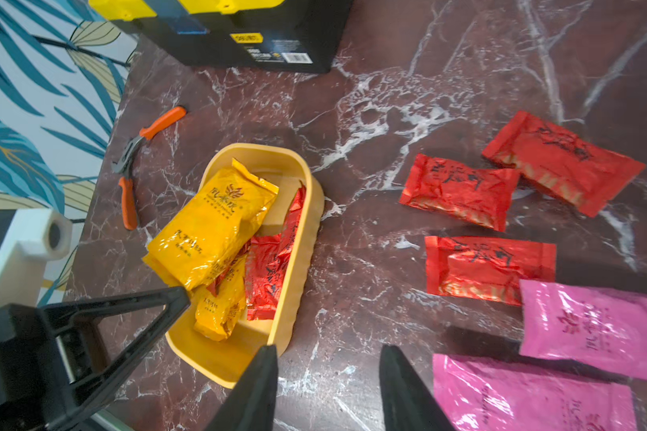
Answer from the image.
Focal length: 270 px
<question>how far left right up down to get on the red sachet @ column 573, row 170
Report lengths in inches.</question>
<answer>Right: 8.2 inches and up: 0.4 inches</answer>
<question>Could you tell me how far to the left or right the yellow sachet @ column 196, row 245 is from the fingers, in inches?</question>
<answer>Left: 4.2 inches</answer>
<question>If you want to line up with the red tea bag @ column 451, row 188, is it a left or a right move?</question>
<answer>Right</answer>
<question>how far do I still have to push forward to be even with the yellow sachet @ column 196, row 245
Report lengths in inches.</question>
<answer>4.6 inches</answer>
<question>how far do I still have to push forward to be even with the red sachet @ column 573, row 170
Report lengths in inches.</question>
<answer>6.1 inches</answer>
